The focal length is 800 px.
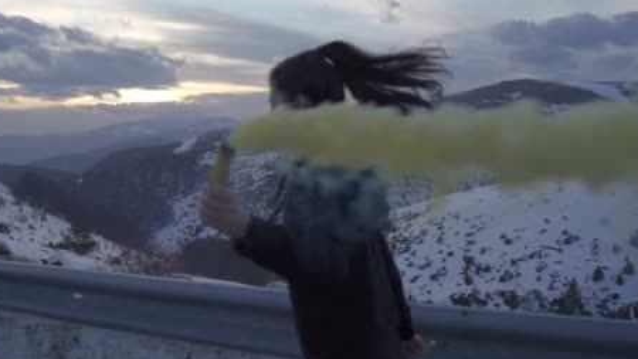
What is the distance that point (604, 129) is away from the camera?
5.47 ft

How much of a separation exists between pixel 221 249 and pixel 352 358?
6052 millimetres

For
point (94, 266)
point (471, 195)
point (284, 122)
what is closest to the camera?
point (284, 122)

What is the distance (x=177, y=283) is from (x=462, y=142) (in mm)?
2976

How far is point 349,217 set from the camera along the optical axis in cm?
238

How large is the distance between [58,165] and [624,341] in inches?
2643

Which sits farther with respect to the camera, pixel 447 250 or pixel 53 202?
pixel 53 202

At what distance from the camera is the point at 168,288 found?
4.57m

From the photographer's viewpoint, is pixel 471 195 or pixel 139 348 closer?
pixel 471 195

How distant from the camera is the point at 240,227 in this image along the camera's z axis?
236cm

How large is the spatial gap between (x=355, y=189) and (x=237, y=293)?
6.94ft

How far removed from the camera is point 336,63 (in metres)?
2.55

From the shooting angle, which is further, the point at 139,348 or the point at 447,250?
the point at 447,250

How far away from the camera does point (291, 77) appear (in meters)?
2.45

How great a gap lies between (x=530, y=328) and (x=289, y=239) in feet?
5.22

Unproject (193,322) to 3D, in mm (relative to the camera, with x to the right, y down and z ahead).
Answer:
(-716, 818, 4555)

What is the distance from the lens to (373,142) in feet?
6.88

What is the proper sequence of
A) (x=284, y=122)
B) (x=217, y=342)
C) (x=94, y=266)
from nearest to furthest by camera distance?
(x=284, y=122)
(x=217, y=342)
(x=94, y=266)

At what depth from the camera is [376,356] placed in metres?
2.80

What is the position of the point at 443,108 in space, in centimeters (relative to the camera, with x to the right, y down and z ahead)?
(32, -18, 210)

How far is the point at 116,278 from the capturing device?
4.80m

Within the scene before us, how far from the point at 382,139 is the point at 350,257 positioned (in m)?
0.57

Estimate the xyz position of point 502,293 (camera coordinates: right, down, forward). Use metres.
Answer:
(1.67, 1.03, 7.41)
